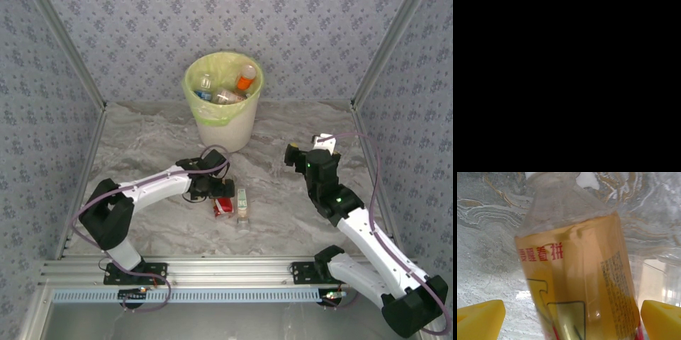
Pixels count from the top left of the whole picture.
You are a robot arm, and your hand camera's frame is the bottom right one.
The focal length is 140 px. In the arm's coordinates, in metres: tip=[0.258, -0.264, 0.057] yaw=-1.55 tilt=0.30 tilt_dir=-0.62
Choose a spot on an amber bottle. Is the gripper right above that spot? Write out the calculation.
Amber bottle: at (576, 260)
Where the gripper would land: (572, 307)
Offset right in the image ≈ -0.002 m
Offset up in the image ≈ 0.039 m
Image right, in the arm's axes = (cos(yaw), sin(yaw)) = (cos(-1.55), sin(-1.55)) = (0.021, -1.000)
Image up, in the arm's axes = (-sin(yaw), cos(yaw)) = (1.000, 0.021)
Move = offset right × image right + offset up × image up = -0.002 × (0.021, -1.000) + 0.039 × (1.000, 0.021) = (0.039, 0.003) m
New position = tip + move = (0.258, -0.264) + (0.039, 0.003) = (0.297, -0.261) m
Distance to move = √(0.039² + 0.003²) = 0.039 m
Lined up (within 0.02 m)? 0.039 ≥ 0.02, so no
